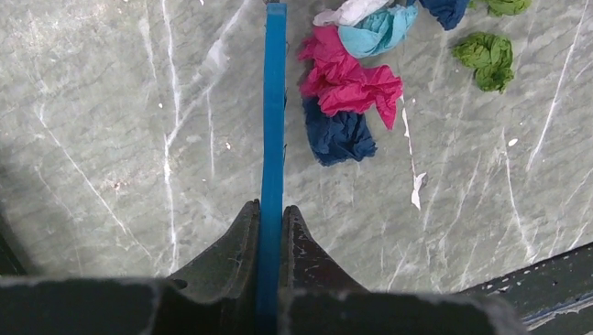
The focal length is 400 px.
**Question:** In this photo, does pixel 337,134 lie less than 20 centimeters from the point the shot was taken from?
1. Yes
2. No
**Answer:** 2.

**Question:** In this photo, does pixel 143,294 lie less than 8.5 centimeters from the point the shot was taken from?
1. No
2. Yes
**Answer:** 2.

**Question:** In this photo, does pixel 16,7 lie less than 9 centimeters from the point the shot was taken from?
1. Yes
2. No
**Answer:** 2.

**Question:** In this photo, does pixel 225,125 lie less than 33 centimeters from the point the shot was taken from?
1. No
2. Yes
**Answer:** 2.

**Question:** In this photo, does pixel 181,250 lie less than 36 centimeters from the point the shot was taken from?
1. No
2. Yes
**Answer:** 2.

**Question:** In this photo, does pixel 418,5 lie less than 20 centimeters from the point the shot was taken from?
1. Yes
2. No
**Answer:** 2.

